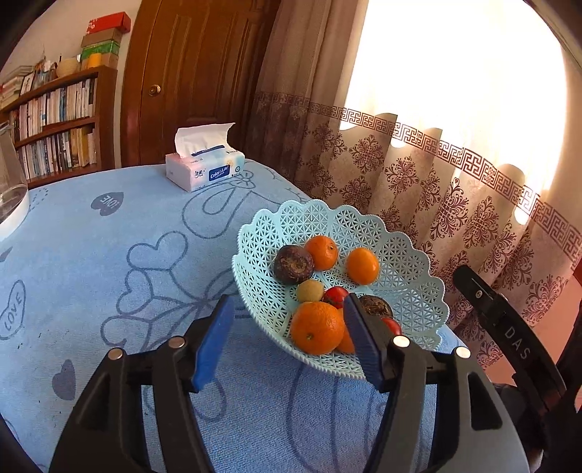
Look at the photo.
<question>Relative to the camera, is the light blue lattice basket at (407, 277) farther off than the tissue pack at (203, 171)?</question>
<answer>No.</answer>
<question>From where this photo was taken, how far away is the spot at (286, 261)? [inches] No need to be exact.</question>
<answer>9</answer>
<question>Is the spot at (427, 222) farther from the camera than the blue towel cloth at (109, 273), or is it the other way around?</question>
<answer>spot at (427, 222)</answer>
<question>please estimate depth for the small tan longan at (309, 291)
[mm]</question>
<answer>201</answer>
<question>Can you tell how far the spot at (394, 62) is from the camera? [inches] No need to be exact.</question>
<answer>20</answer>
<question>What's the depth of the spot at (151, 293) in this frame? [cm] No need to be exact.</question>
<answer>18</answer>
